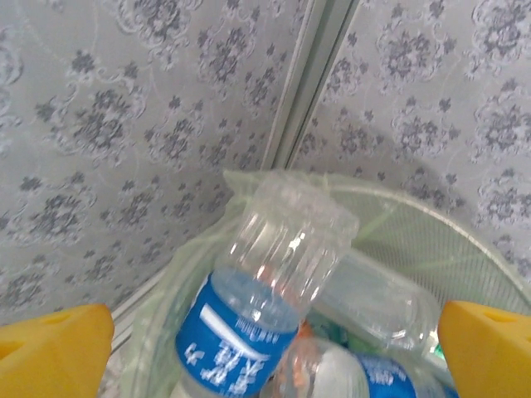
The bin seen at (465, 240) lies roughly 20 centimetres from the fingertips.
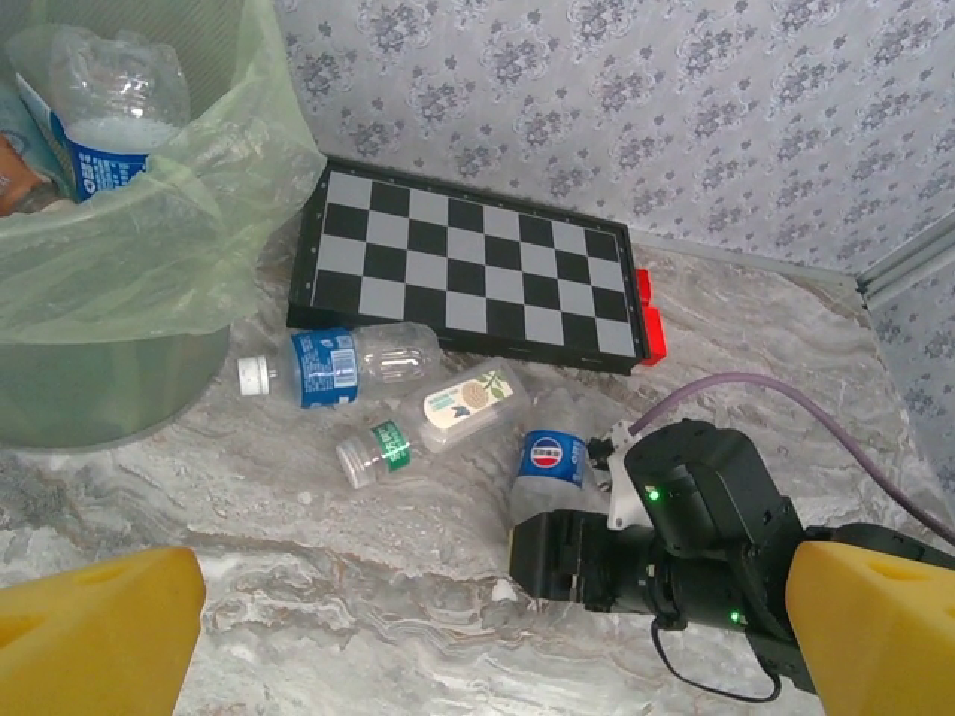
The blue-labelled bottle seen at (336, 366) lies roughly 39 centimetres from the fingertips.
